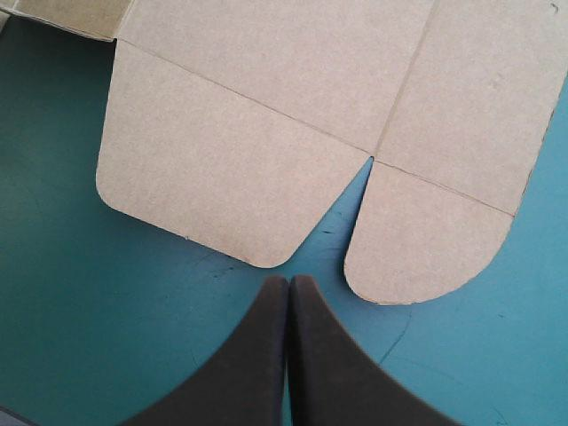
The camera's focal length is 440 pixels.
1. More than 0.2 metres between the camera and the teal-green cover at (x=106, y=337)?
yes
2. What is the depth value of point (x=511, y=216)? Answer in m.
0.290 metres
